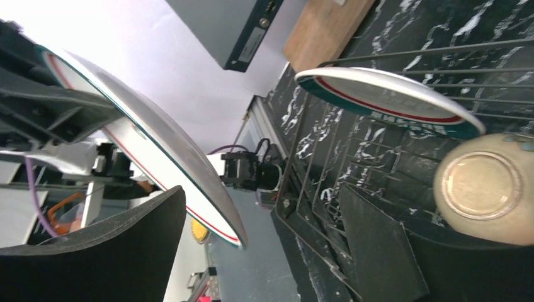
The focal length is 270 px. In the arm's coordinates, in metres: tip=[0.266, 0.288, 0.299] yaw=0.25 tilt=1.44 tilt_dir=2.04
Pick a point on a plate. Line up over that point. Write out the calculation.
Plate: at (379, 94)
Where the gripper would land: (253, 186)
Error right in the image ≈ -0.037 m (measured in the arm's xy plane; from this camera angle, the point appears right of the landing spot)
Error up in the image ≈ 0.163 m
Image right, in the arm's axes = (cos(yaw), sin(yaw)) = (cos(0.25), sin(0.25)) = (0.969, 0.247)
Image up, in the arm's axes = (-sin(yaw), cos(yaw)) = (-0.247, 0.969)
Move = error right · image right + error up · image up = -0.037 · (0.969, 0.247) + 0.163 · (-0.247, 0.969) = (-0.076, 0.149) m
Goal = tip + move = (0.266, 0.288) + (-0.076, 0.149) = (0.190, 0.437) m
Length of the move = √((-0.076)² + 0.149²) = 0.167 m
Lined up to begin with (within 0.02 m)? 0.167 ≥ 0.02, so no
